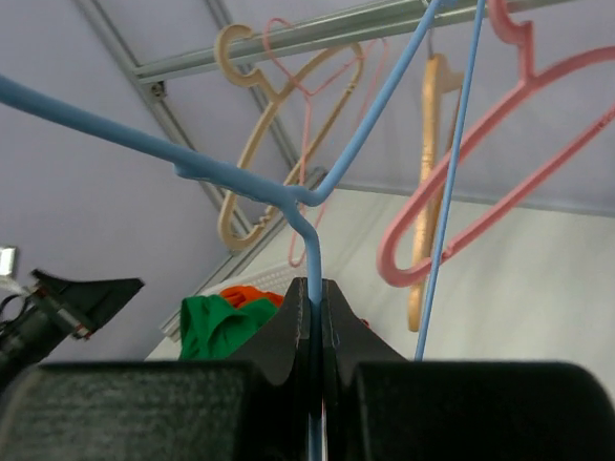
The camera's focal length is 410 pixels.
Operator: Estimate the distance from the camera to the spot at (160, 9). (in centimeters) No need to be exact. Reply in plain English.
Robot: The spot at (160, 9) sits about 87 cm away.
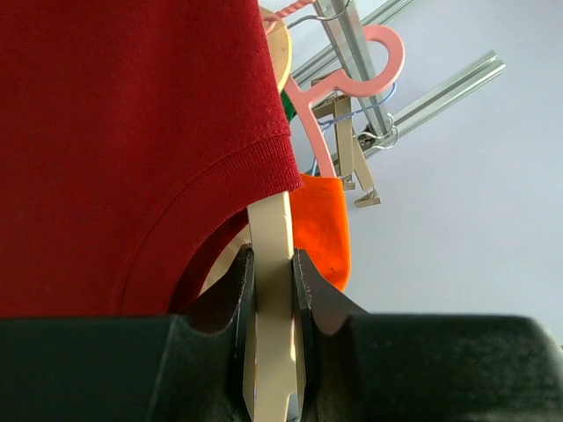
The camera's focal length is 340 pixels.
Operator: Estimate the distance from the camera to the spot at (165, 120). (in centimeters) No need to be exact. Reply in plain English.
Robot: The spot at (165, 120) sits about 13 cm away.
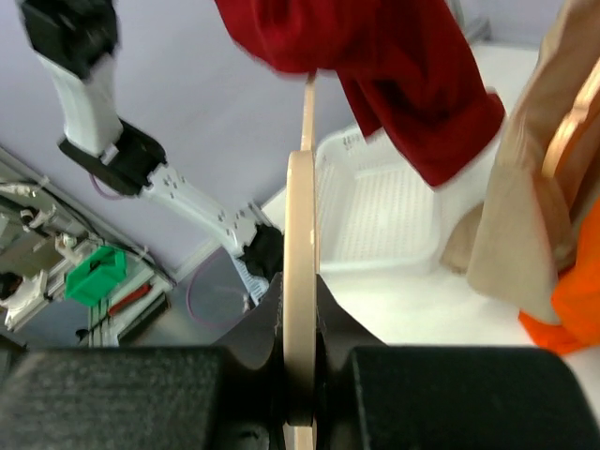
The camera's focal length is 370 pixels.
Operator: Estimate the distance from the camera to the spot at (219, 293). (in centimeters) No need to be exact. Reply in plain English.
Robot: The spot at (219, 293) sits about 84 cm away.
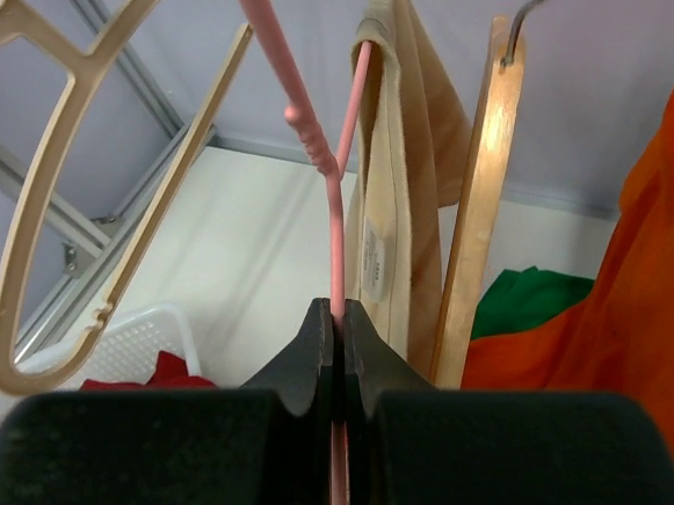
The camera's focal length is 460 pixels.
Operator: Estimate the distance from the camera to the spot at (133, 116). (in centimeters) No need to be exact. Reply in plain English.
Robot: The spot at (133, 116) sits about 82 cm away.
